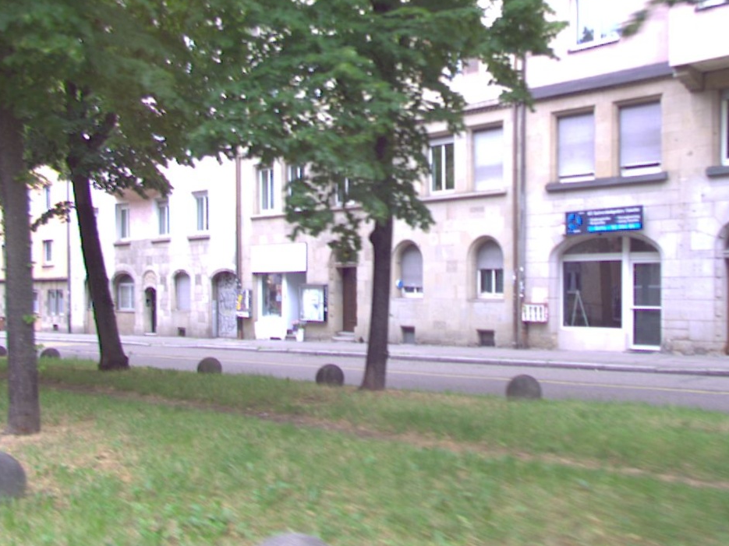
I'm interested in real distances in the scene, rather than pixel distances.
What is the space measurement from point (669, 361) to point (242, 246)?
60.2ft

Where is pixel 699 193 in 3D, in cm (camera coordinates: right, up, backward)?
(784, 180, -1768)

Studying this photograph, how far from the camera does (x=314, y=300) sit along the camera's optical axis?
27413 mm

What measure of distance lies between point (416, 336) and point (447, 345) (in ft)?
4.14

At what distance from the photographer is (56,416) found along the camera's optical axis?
9095 millimetres

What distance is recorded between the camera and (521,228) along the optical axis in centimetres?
2105

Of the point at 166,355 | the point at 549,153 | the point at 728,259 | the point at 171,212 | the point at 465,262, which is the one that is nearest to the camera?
the point at 728,259

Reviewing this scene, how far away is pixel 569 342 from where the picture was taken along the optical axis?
66.7ft

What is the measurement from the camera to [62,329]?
4326cm

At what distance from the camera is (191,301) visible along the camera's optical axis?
33522 mm

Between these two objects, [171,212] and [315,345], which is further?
[171,212]

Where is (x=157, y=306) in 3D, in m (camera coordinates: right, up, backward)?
(-9.17, -1.47, -35.66)

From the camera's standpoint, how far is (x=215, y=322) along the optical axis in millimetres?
32740

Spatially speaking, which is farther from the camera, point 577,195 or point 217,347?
point 217,347

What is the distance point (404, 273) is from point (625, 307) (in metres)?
6.97

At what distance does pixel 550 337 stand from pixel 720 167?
20.0ft

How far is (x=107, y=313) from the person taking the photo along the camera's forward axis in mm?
16317

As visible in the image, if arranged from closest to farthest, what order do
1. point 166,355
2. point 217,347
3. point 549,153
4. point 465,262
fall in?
point 549,153 < point 465,262 < point 166,355 < point 217,347

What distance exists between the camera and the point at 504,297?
70.8 ft

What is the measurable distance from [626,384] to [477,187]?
10055 millimetres

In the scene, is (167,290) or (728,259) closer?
(728,259)

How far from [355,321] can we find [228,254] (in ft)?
24.3

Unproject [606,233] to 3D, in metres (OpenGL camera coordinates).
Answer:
(6.13, 0.99, -19.32)
